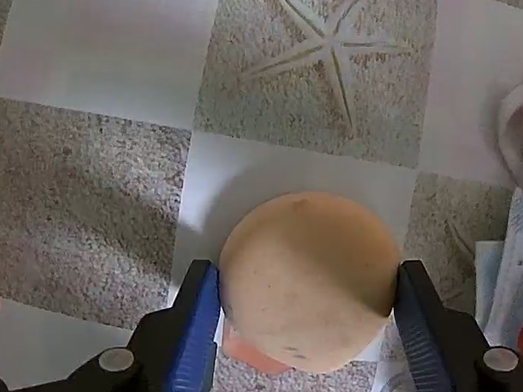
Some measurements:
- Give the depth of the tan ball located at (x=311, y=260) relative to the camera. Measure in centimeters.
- Along the camera's viewing axis, the tan ball located at (x=311, y=260) is 11.3cm out.
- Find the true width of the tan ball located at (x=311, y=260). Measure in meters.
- The tan ball located at (x=311, y=260) has a width of 0.046m.
